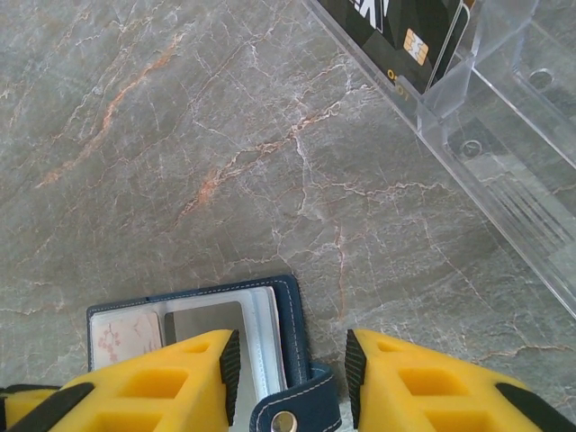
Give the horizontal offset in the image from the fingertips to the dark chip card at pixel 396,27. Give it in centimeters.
3.7cm to the right
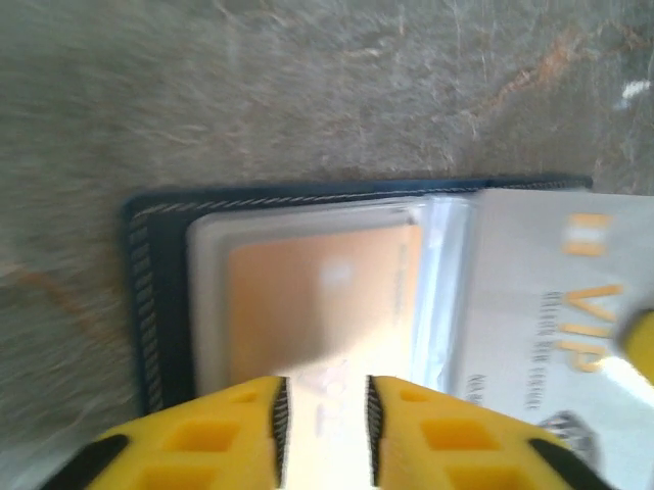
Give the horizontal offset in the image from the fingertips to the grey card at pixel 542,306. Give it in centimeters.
5.7cm to the right
